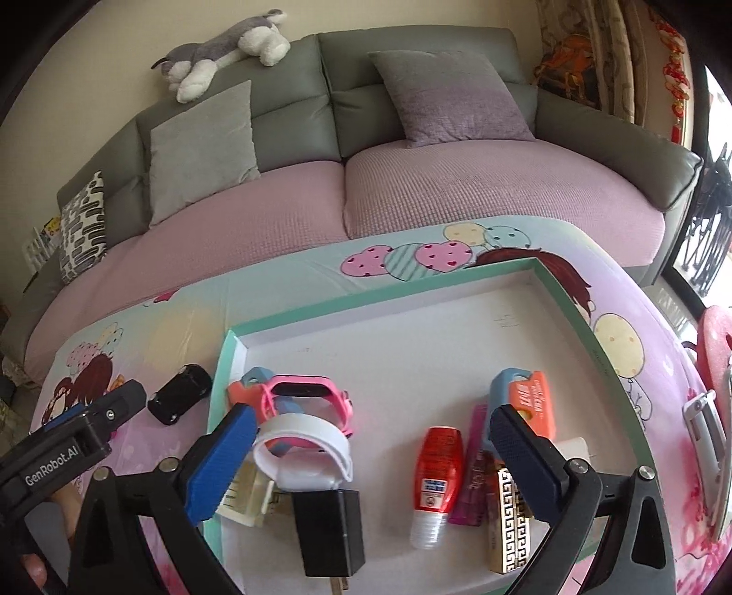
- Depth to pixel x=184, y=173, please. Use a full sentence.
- The range from the camera to pixel x=184, y=173 is 0.601 m.
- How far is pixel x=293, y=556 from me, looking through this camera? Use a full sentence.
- Pixel x=293, y=556 has a depth from the camera of 0.132 m.
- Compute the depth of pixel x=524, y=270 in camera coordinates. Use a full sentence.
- The distance between the lens and pixel x=524, y=270 is 0.227 m.
